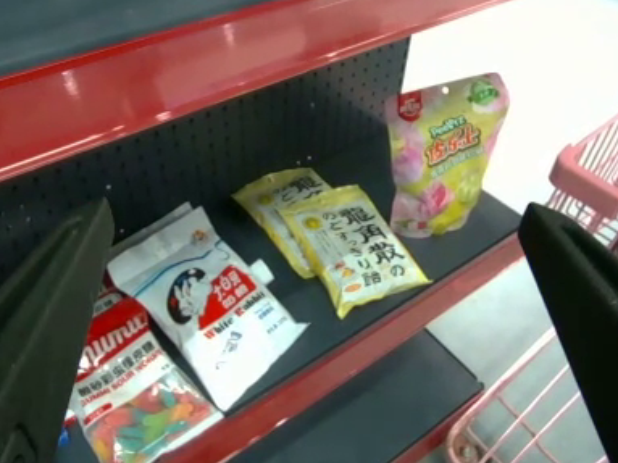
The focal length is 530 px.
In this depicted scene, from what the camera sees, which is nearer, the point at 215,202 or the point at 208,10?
the point at 208,10

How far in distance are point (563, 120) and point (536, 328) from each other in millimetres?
1138

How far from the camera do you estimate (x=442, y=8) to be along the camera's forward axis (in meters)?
0.333

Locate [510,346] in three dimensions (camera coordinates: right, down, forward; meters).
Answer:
(0.435, 0.250, 1.162)

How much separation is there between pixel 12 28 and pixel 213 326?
1.229ft

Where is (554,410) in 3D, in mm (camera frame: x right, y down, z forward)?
(472, 347, 1034)

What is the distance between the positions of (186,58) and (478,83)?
1.592 ft

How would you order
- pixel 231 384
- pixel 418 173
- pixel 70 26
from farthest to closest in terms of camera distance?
pixel 418 173 > pixel 231 384 > pixel 70 26

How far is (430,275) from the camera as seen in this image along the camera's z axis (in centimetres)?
65.9

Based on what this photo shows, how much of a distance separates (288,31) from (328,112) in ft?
1.661

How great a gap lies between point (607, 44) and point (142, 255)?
8.400ft

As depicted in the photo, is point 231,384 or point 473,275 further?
point 473,275

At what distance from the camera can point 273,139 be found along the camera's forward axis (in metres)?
0.741

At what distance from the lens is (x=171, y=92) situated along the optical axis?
253 mm

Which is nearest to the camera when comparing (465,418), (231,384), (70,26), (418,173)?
(70,26)

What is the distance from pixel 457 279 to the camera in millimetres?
667

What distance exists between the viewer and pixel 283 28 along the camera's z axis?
0.902ft

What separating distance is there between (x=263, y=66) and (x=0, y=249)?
46.4 centimetres

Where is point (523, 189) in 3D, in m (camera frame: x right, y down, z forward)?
(0.690, -0.133, 1.747)

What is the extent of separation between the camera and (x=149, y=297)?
0.564 meters

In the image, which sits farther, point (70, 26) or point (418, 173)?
point (418, 173)

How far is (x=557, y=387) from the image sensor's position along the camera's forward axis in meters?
1.072

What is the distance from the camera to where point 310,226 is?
0.679 metres
